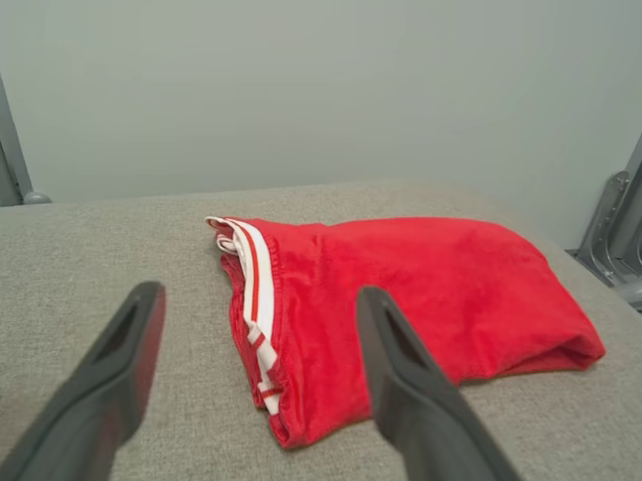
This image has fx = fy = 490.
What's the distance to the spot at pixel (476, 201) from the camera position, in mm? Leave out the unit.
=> 484
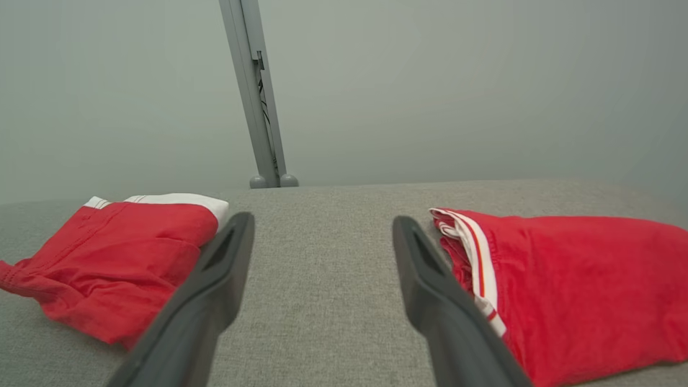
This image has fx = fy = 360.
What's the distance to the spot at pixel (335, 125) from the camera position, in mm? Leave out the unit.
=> 713
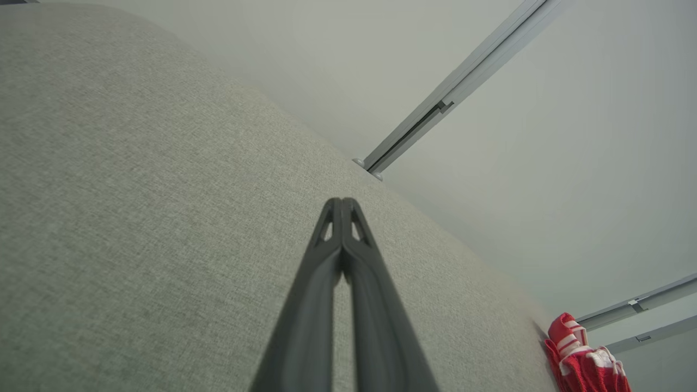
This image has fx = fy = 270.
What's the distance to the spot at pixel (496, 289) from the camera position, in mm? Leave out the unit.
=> 459
